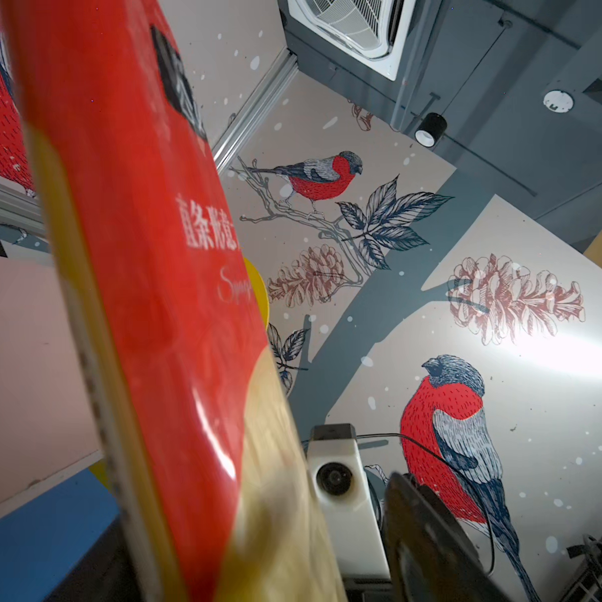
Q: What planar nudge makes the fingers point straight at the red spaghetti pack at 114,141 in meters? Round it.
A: Left 0.03 metres, up 0.08 metres
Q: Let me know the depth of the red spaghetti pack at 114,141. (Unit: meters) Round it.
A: About 0.06 metres
